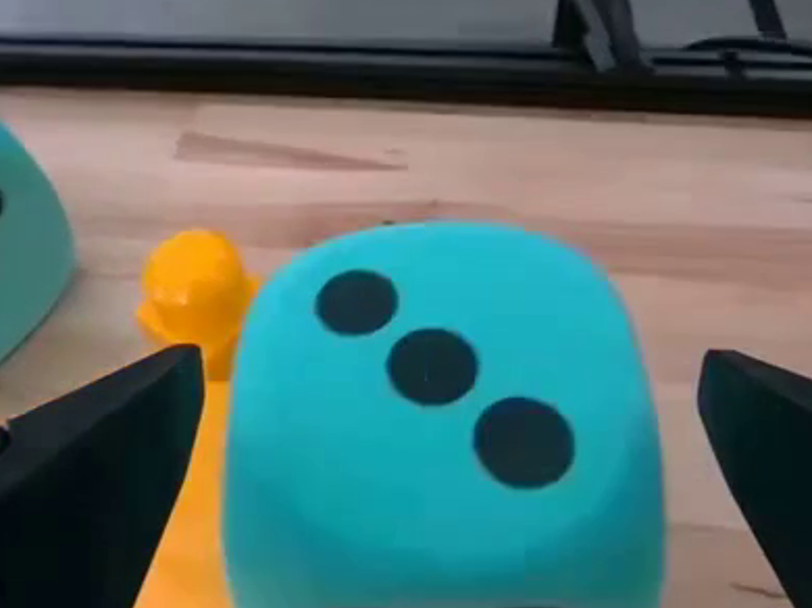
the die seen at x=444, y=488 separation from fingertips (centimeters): 1.8
